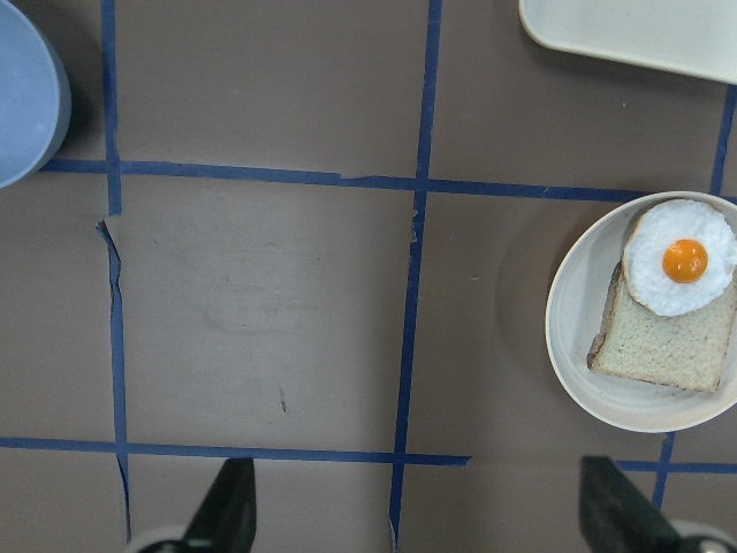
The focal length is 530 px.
Query: Estimate, in the real 3D scene, the distance from the spot at pixel (x=188, y=99) to the spot at pixel (x=493, y=363).
Result: Approximately 12.7 inches.
Query: Depth of the spot at pixel (x=229, y=194) from the viewer?
Result: The depth is 16.5 inches.
Query: How far off is the spot at pixel (x=529, y=366) from the spot at pixel (x=229, y=194)?
Result: Estimated: 11.3 inches.
Query: Estimate the distance between the camera and the spot at pixel (x=493, y=363).
Result: 17.9 inches or so.
Query: Please report the distance between the lens and the spot at pixel (x=226, y=82).
Result: Somewhere near 15.9 inches.
Query: Say the depth of the spot at pixel (x=356, y=343).
Result: Maybe 17.6 inches.
